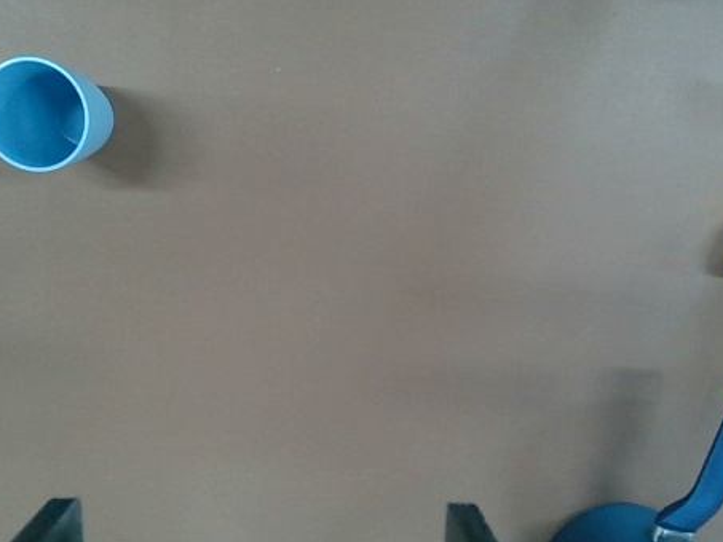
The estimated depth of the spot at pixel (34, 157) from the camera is 46 centimetres.
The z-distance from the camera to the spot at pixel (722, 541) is 68 centimetres.
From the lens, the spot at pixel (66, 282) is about 55 centimetres away.
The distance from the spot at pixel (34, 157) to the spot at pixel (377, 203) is 29 centimetres.
